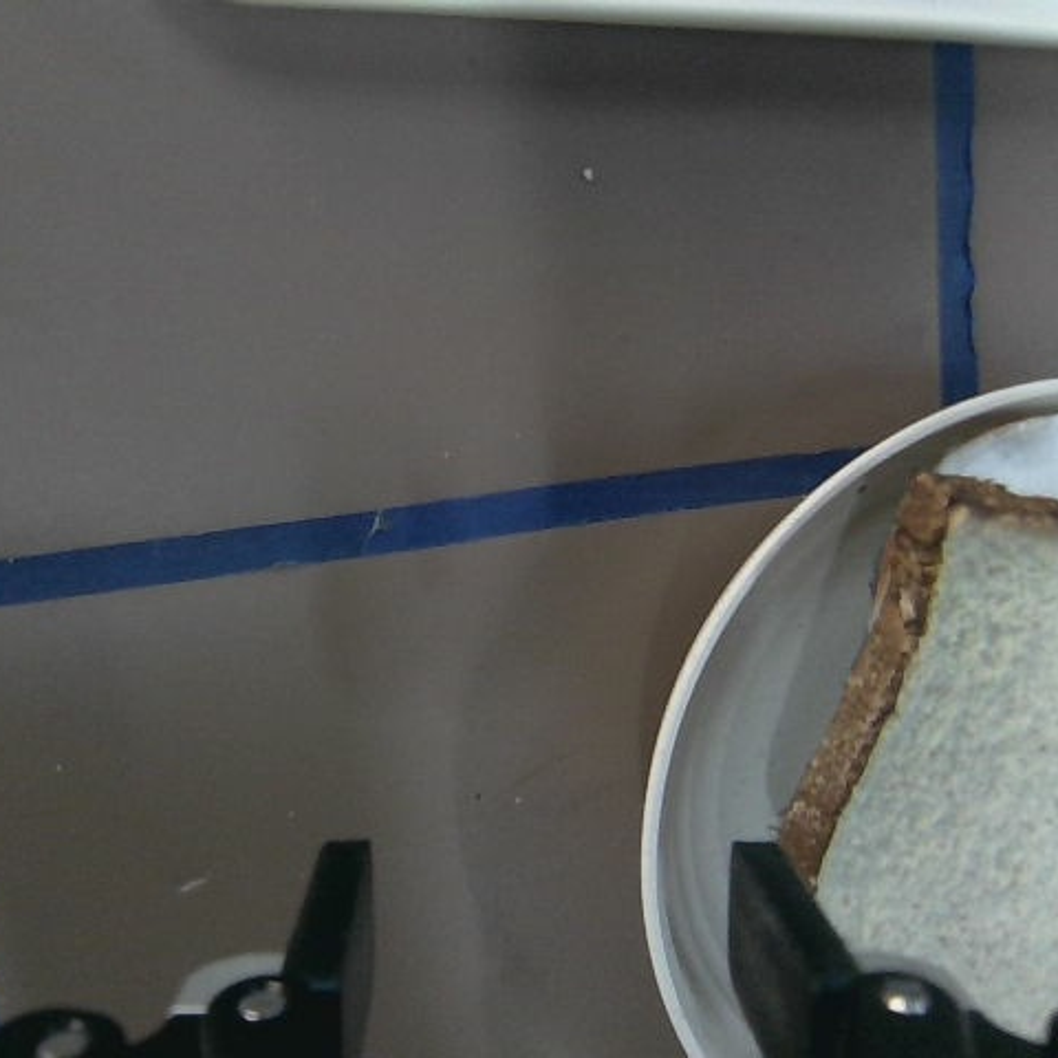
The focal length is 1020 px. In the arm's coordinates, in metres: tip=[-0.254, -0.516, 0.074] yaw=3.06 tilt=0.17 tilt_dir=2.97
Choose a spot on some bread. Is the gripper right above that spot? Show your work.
Bread: at (975, 827)
Where the gripper would land: (470, 743)
Gap right in the image ≈ 0.099 m
Gap up in the image ≈ -0.012 m
Image right, in the arm's axes = (cos(yaw), sin(yaw)) = (cos(3.06), sin(3.06)) = (-0.997, 0.082)
Image up, in the arm's axes = (-sin(yaw), cos(yaw)) = (-0.082, -0.997)
Move = gap right · image right + gap up · image up = 0.099 · (-0.997, 0.082) + (-0.012) · (-0.082, -0.997) = (-0.098, 0.020) m
Target = tip + move = (-0.254, -0.516) + (-0.098, 0.020) = (-0.352, -0.496) m
Length of the move = √((-0.098)² + 0.020²) = 0.100 m
Lined up (within 0.02 m)? 0.100 ≥ 0.02, so no
